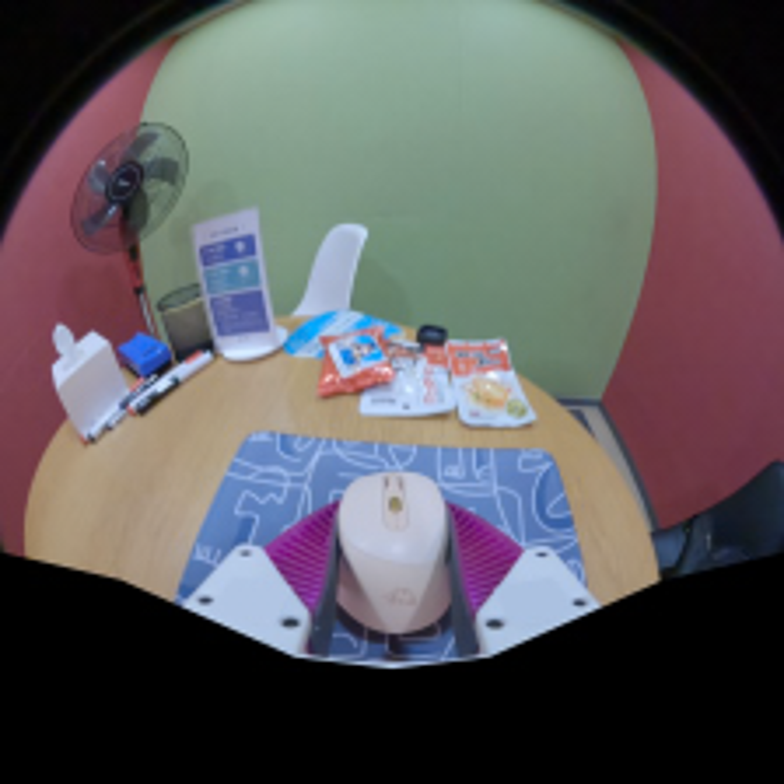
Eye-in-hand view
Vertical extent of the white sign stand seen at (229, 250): 18.8 centimeters
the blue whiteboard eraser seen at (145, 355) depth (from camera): 33.9 centimeters
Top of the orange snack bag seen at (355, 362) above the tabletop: 3.1 centimeters
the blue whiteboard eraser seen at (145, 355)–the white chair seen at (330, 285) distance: 54.7 centimeters
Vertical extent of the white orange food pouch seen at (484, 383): 1.6 centimeters
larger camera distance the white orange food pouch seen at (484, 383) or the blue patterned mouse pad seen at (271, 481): the white orange food pouch
